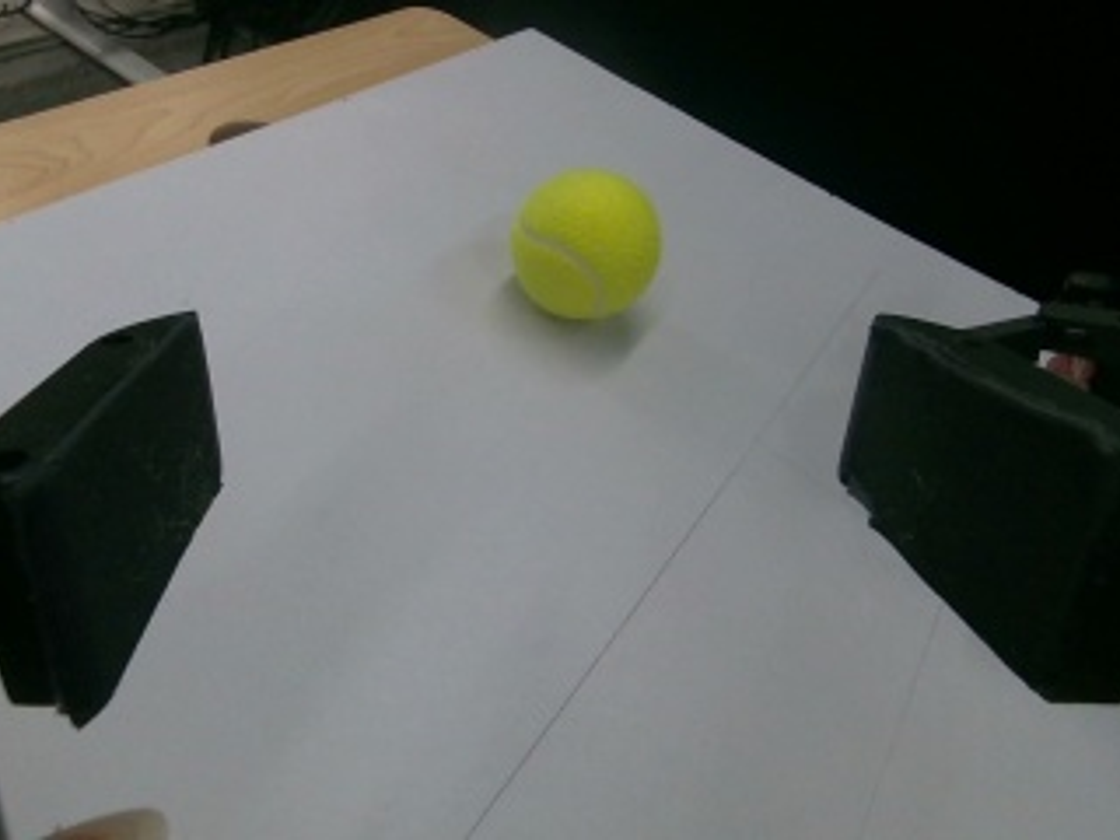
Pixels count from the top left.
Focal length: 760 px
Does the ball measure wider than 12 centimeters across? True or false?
False.
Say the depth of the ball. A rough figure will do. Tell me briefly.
The ball is at a depth of 31 centimeters.
